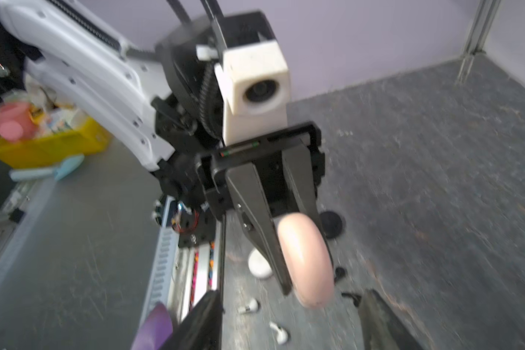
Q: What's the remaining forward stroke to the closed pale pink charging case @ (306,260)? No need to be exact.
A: Measured along the approach axis, the fingertips are short of the closed pale pink charging case @ (306,260) by 0.03 metres.
